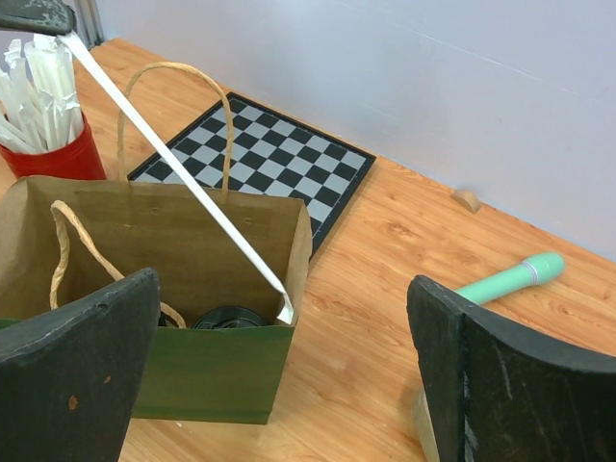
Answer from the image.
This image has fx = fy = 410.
the surface at <98, 308> z distance from camera (centimeters): 10.5
estimated 3D distance, the surface at <98, 308> to the surface at <225, 318> (centimeters): 31.1
farther from viewpoint the surface at <116, 386> vs the surface at <225, 318>: surface at <225, 318>
the surface at <271, 250> or the surface at <370, 35> farther away: surface at <370, 35>
d_depth(the surface at <204, 38>, the surface at <18, 271>) (centimeters): 50.7
